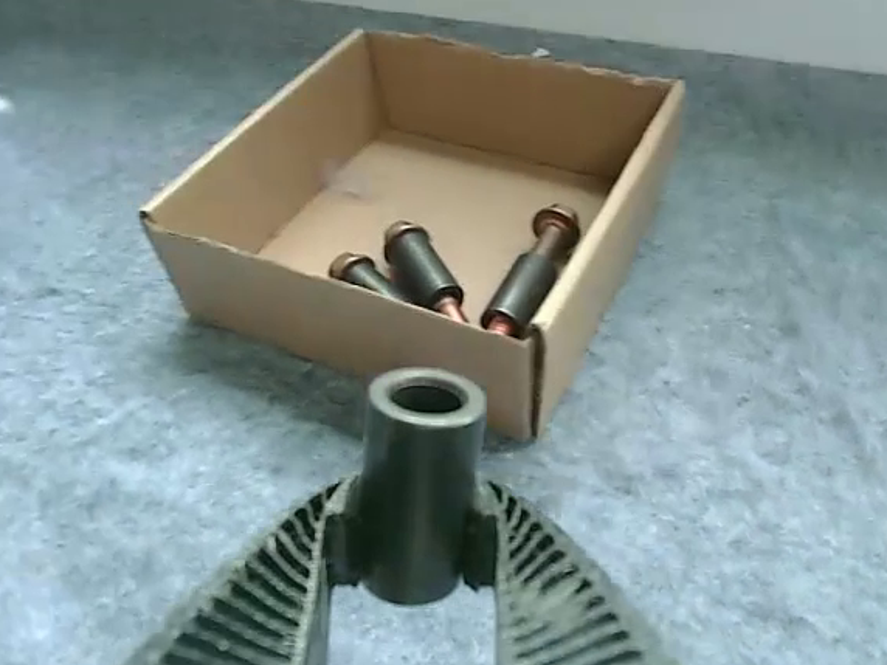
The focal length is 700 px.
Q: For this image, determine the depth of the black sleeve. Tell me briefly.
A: About 100 mm.
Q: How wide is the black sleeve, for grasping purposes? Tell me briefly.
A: Close to 18 mm.
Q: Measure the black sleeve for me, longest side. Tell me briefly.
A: I make the black sleeve about 37 mm.
